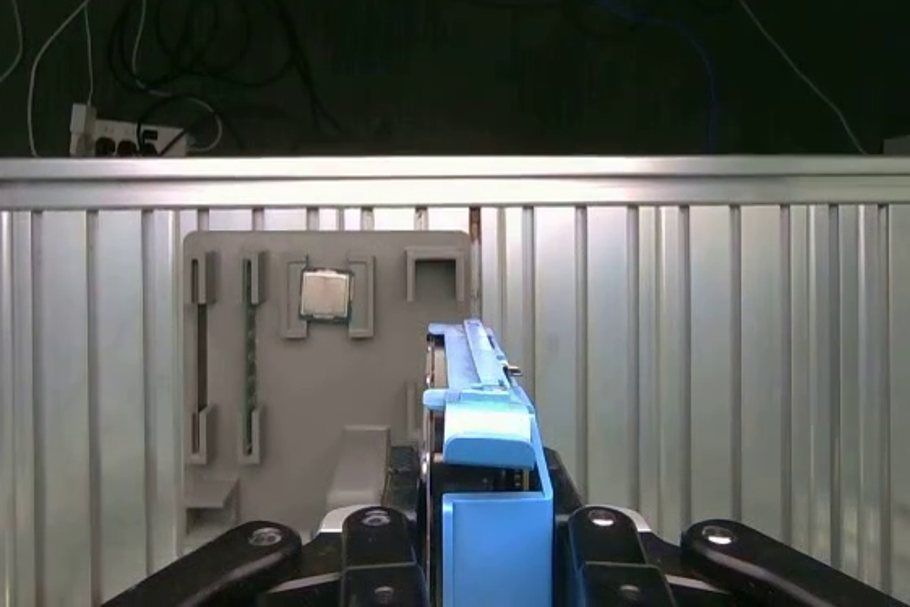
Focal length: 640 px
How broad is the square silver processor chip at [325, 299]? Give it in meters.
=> Approx. 0.035 meters
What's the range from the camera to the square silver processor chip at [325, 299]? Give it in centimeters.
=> Approx. 44.9 centimeters
